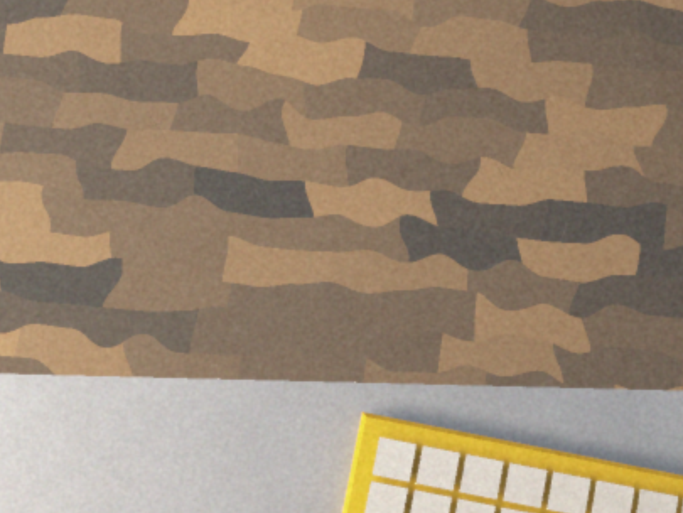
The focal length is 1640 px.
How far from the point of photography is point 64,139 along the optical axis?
745mm

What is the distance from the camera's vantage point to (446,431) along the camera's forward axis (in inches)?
27.89

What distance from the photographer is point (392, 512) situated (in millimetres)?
699

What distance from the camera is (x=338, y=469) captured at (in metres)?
0.720

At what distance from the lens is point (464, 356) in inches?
28.62

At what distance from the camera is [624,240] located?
0.735 meters

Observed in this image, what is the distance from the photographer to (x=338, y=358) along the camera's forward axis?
72.8 centimetres

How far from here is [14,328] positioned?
732mm

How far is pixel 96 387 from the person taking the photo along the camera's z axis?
72.7cm
